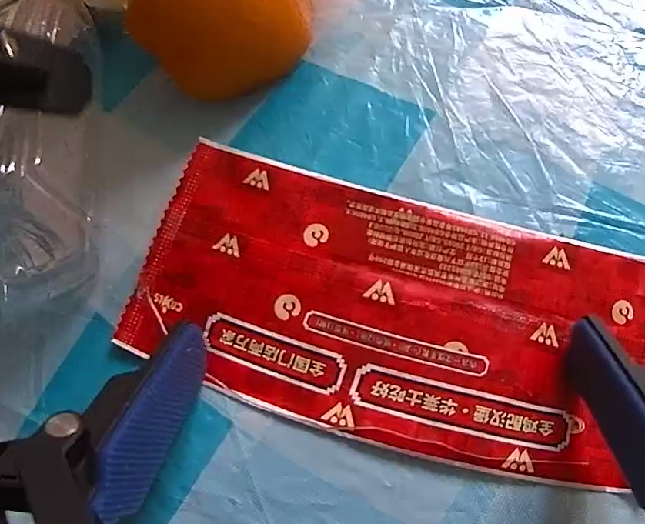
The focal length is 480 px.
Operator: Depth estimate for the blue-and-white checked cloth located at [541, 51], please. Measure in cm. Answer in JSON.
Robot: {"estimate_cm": 15.5}
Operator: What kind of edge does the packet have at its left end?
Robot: a zigzag, serrated edge
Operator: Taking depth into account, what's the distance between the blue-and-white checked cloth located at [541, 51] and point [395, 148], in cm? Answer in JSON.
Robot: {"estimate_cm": 7.6}
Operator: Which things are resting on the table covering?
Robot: a red packet, an orange round object and a clear plastic container
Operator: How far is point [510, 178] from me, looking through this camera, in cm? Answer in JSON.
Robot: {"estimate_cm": 13.6}
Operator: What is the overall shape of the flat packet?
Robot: It is a long rectangle.
